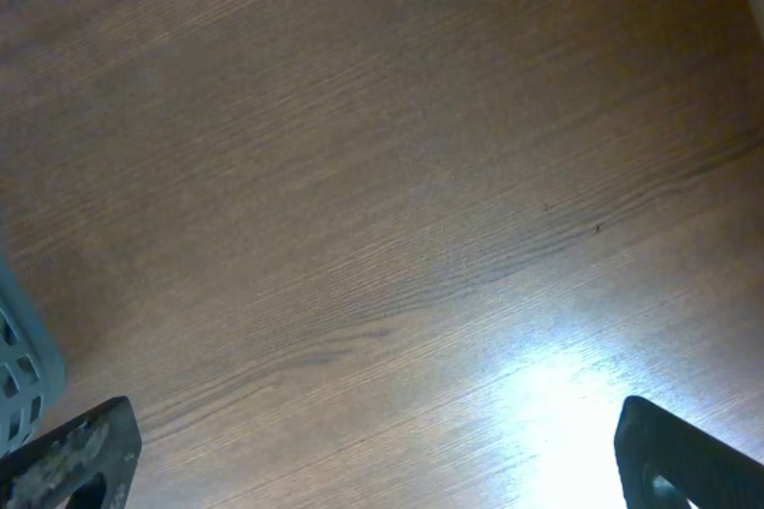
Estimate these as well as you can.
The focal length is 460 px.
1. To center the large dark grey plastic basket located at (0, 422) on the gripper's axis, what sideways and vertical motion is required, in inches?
left 8.9 and down 5.2
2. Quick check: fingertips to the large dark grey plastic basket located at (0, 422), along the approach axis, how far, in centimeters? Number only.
13.0
